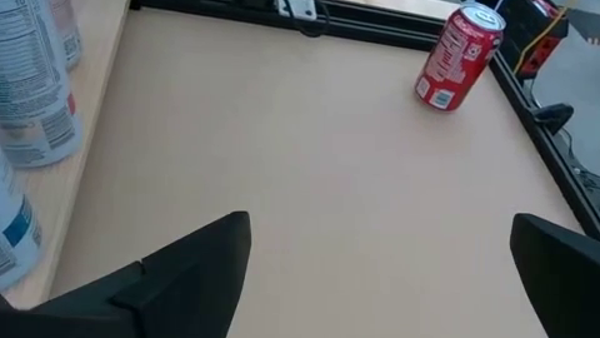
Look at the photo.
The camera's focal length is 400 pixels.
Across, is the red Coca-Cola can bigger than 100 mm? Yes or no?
No.

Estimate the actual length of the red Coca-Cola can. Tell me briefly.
I'd say 126 mm.

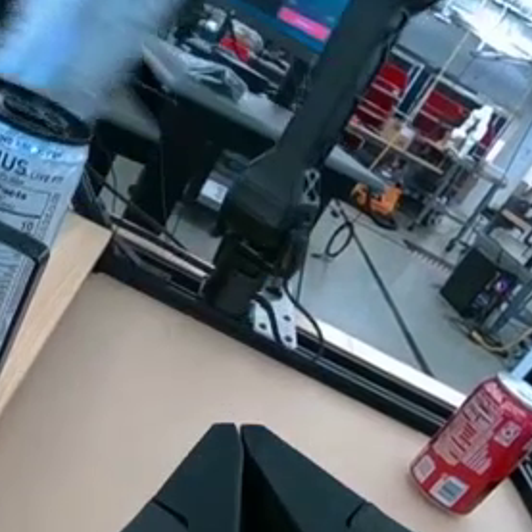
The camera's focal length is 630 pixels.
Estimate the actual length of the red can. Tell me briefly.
I'd say 124 mm.

